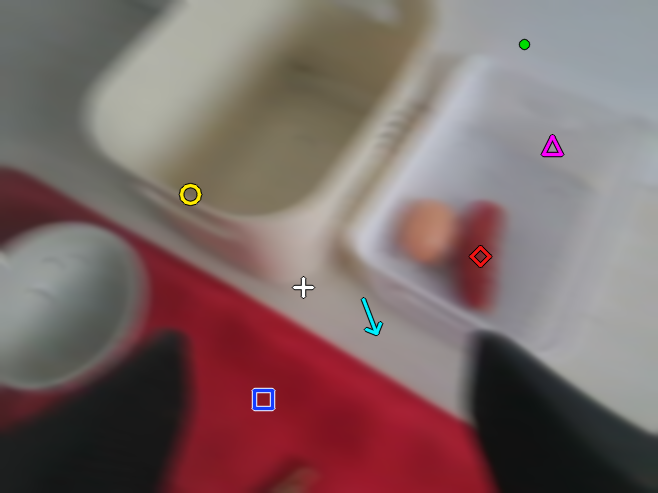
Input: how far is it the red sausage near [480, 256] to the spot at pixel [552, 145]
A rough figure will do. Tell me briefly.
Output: Close to 125 millimetres.
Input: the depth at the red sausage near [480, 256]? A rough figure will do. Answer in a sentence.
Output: It's roughly 395 millimetres from the lens.
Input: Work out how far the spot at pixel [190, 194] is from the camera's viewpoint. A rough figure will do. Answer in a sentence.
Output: Its depth is about 461 millimetres.
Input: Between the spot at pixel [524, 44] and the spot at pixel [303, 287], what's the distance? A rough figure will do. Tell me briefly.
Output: 255 millimetres
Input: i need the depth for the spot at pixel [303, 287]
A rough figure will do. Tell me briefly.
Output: Around 420 millimetres.
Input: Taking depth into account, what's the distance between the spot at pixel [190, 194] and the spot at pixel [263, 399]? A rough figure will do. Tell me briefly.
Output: Roughly 194 millimetres in a straight line.
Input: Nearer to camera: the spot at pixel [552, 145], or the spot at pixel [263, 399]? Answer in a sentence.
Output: That's the spot at pixel [263, 399].
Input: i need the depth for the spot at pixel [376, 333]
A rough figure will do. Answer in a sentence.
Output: I'd estimate 401 millimetres.
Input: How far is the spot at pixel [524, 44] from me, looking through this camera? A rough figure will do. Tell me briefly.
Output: Depth: 387 millimetres.
